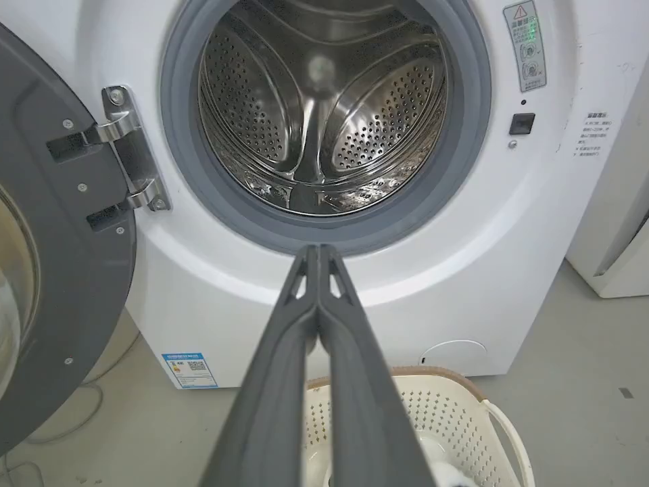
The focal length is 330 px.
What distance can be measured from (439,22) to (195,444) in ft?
2.28

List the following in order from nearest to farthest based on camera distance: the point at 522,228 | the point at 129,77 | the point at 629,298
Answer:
the point at 129,77
the point at 522,228
the point at 629,298

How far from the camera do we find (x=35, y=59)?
25.0 cm

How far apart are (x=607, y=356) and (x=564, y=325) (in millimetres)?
92

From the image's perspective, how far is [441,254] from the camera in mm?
442

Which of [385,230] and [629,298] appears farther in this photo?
[629,298]

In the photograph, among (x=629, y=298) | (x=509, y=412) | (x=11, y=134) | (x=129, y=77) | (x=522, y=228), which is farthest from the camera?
(x=629, y=298)

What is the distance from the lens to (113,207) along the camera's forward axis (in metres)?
0.34

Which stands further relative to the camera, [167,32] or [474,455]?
[474,455]

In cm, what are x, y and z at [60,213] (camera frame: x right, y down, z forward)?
(-24.1, -2.7, 29.3)

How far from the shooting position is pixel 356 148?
1.829 ft

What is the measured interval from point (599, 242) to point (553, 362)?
29.7 centimetres

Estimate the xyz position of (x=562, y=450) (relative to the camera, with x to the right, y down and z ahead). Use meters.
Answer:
(0.380, 0.332, 0.513)

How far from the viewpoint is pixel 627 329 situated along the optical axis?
676mm

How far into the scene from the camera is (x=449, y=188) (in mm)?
384

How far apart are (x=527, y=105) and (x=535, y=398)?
51.9 cm

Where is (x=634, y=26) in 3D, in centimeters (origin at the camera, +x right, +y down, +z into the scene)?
(27.2, -19.1, 26.6)

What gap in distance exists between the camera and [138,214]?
0.39m

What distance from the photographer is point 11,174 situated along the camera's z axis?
25.6 cm

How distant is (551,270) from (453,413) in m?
0.25

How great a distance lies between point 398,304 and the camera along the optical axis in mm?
470

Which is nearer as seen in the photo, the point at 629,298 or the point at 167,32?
the point at 167,32

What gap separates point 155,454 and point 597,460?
720 millimetres
